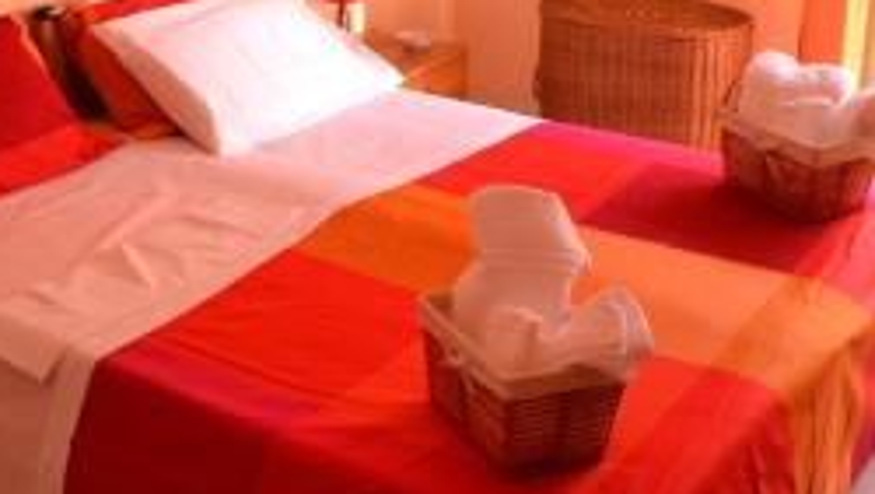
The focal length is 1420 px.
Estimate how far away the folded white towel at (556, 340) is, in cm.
206.1
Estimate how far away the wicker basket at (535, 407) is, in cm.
208.4
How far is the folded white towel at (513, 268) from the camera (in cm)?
217.8
